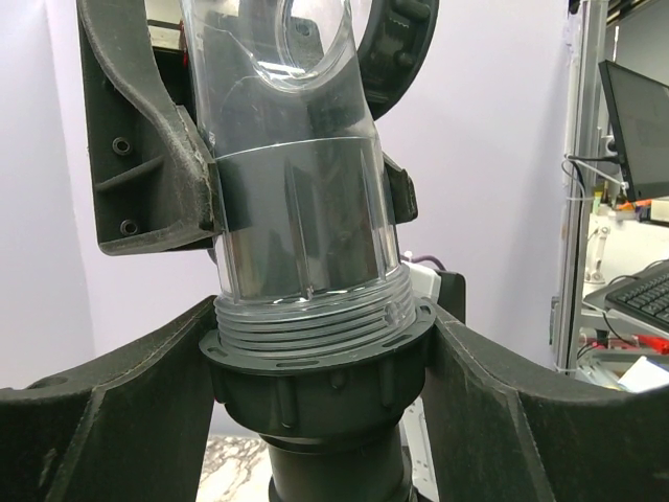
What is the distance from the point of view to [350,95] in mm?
105

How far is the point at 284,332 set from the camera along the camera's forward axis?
0.10 metres

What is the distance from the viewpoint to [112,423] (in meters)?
0.08

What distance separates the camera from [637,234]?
312.8 cm

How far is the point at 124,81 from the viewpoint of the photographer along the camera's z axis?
11.8 centimetres

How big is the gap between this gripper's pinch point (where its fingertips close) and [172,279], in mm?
843

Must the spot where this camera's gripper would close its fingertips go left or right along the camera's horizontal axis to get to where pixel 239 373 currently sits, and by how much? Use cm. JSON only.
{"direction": "left", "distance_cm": 1.7}

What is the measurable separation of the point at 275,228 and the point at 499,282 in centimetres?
79.0

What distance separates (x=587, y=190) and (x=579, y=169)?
0.04 m

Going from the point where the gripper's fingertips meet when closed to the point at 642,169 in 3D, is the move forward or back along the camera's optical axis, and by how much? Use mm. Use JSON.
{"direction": "forward", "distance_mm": 456}

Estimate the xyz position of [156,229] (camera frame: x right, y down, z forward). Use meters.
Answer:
(-0.057, -0.008, 0.129)

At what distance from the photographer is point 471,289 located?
2.691 ft

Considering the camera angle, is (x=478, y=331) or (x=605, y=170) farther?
(x=478, y=331)

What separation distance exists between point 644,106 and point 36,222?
1.11 metres

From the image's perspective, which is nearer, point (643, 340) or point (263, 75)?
point (263, 75)

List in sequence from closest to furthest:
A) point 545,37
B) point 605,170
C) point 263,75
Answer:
point 263,75, point 605,170, point 545,37

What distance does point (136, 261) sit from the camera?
91.3 cm

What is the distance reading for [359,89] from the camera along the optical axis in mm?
108

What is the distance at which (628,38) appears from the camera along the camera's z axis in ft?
13.16

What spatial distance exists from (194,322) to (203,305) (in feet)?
0.05

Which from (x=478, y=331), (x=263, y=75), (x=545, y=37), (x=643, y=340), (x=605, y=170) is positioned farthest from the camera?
(x=643, y=340)

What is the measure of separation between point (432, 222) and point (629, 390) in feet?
2.44

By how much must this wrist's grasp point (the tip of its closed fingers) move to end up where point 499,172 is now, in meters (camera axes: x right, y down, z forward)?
(0.311, -0.177, 0.618)

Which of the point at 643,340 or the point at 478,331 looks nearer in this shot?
the point at 478,331

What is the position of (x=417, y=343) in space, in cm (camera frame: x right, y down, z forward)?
(2.1, 2.3, 10.8)

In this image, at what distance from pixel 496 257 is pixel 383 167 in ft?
2.45

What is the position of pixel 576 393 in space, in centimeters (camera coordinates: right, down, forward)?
(3.8, 2.2, 6.5)
